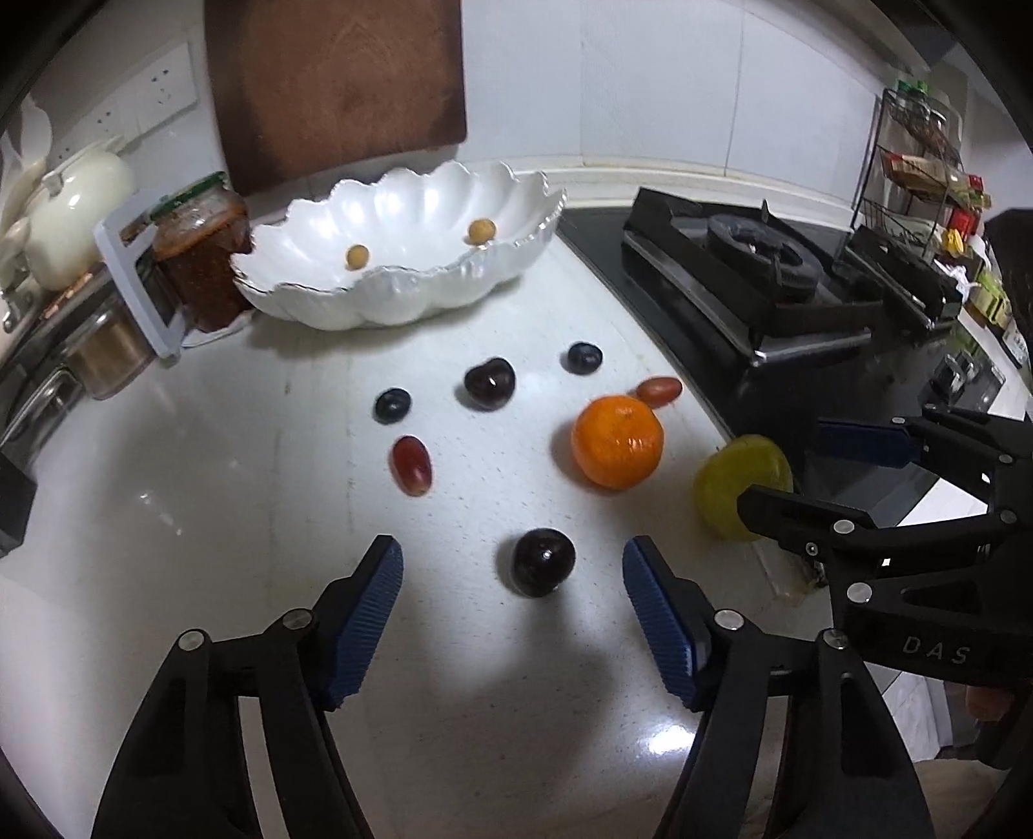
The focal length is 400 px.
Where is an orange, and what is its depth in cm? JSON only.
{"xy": [614, 438], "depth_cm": 16.9}
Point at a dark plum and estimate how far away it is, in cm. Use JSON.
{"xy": [543, 554], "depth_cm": 14.7}
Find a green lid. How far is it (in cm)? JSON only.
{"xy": [217, 179], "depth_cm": 21.8}
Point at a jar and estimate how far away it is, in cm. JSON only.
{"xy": [202, 222], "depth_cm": 22.4}
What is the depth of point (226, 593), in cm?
15.5
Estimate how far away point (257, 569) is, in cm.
16.5
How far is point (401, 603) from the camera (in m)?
0.158
